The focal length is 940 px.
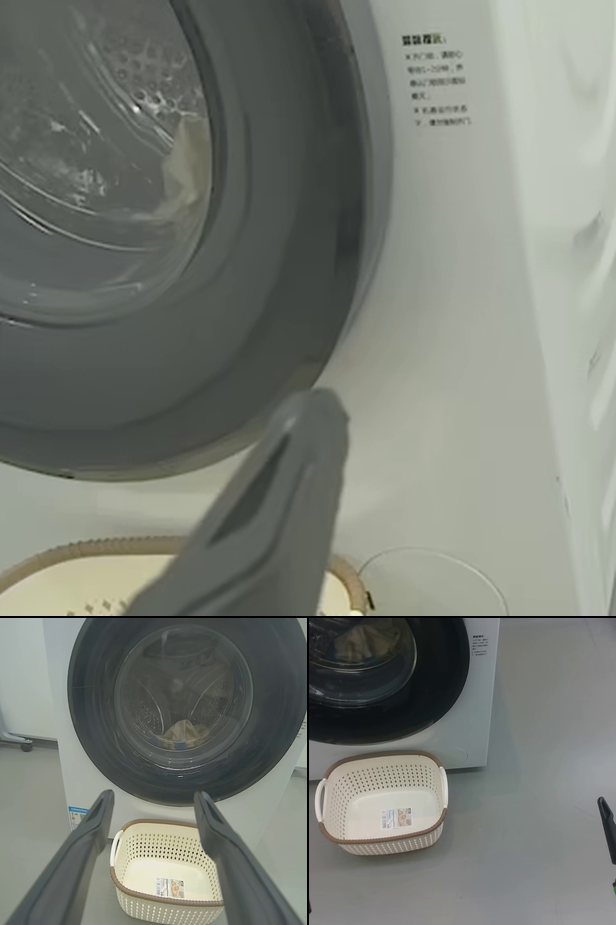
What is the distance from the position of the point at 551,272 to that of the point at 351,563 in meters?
0.257

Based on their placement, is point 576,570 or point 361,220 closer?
point 361,220

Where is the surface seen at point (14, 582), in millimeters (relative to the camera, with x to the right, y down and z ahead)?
(-195, 187, 704)

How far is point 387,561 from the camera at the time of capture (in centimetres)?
62.8

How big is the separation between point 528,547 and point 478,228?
0.726ft

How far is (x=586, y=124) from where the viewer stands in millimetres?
585

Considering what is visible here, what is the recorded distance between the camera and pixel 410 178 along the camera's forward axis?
476 mm

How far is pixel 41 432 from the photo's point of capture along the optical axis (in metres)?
0.637

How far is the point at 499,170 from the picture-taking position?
455 millimetres

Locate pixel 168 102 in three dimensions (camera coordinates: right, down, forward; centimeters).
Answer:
(-7.7, -11.8, 56.3)

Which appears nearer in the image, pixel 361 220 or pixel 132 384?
pixel 361 220

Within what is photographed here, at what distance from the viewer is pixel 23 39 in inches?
23.43

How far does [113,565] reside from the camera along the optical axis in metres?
0.710

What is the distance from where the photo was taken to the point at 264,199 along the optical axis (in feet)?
1.634

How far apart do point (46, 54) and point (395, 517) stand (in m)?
0.350

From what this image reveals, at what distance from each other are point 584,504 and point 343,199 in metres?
0.263

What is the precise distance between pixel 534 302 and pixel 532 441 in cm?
9.3

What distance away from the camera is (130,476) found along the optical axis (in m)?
0.625

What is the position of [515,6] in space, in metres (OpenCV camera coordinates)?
(0.096, -0.144, 0.433)

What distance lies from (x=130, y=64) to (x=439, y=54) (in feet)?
0.670
